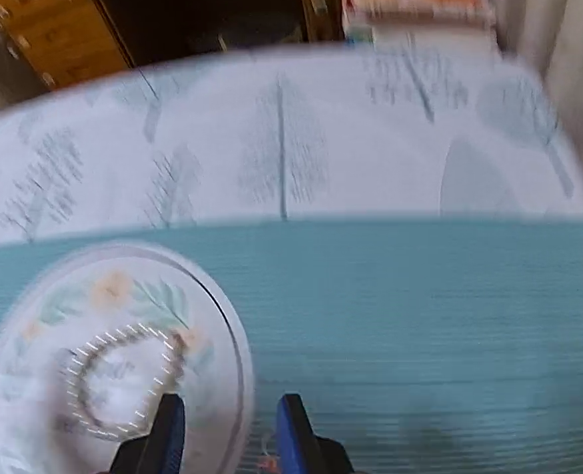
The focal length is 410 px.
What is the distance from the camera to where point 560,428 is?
17.3 cm

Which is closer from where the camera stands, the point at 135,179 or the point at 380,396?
the point at 380,396

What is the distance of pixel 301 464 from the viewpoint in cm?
8.2

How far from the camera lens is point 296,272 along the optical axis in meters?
0.24

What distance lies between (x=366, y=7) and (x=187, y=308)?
1.858ft

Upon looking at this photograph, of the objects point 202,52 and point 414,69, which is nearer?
point 414,69

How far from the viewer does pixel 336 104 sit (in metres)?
0.31

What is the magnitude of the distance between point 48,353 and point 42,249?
9.0 centimetres

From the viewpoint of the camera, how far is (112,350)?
226 millimetres

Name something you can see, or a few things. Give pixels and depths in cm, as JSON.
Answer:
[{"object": "small red-and-silver trinket", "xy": [266, 465], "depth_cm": 18.5}]

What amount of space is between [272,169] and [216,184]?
4.0cm

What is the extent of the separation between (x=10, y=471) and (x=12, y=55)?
129.5cm

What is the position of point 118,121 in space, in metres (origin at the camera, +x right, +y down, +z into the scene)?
(-0.152, -0.110, 0.337)

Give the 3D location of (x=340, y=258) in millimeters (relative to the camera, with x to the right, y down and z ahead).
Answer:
(29, 12, 241)

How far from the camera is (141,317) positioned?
0.772ft

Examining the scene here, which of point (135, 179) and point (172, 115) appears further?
point (172, 115)

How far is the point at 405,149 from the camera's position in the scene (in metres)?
0.28

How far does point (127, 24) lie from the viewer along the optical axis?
37.16 inches
